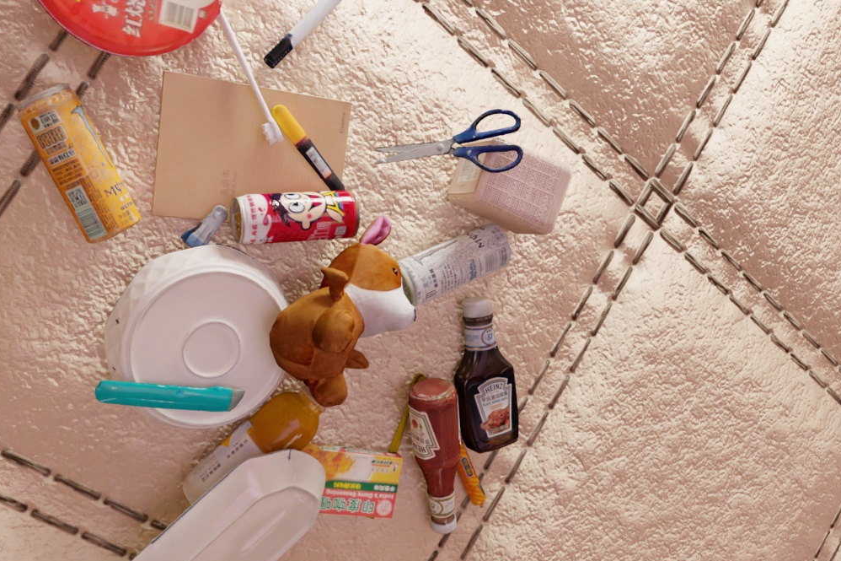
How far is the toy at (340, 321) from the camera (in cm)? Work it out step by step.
Edge pixels: (390, 227), (272, 355)
Actual span parallel to the image plane ≈ 18.7 cm
Span in the image = √((390 - 272)² + (355 - 227)²) = 174 px
Focal length ≈ 770 px
Depth = focal length · actual span / span in the image = 770 · 18.7 / 174 = 82.8 cm
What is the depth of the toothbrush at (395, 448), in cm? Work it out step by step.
Edge pixels: (416, 373), (381, 514)
Actual span parallel to the image plane ≈ 18.1 cm
Span in the image = √((416 - 381)² + (514 - 373)²) = 145 px
Depth = focal length · actual span / span in the image = 770 · 18.1 / 145 = 96.1 cm
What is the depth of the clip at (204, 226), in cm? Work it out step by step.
Edge pixels: (186, 245), (228, 210)
Actual span parallel to the image plane ≈ 5.8 cm
Span in the image = √((228 - 186)² + (245 - 210)²) = 55 px
Depth = focal length · actual span / span in the image = 770 · 5.8 / 55 = 81.2 cm
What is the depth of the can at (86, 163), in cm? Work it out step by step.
Edge pixels: (39, 92), (116, 234)
Actual span parallel to the image plane ≈ 15.7 cm
Span in the image = √((116 - 39)² + (234 - 92)²) = 162 px
Depth = focal length · actual span / span in the image = 770 · 15.7 / 162 = 74.6 cm
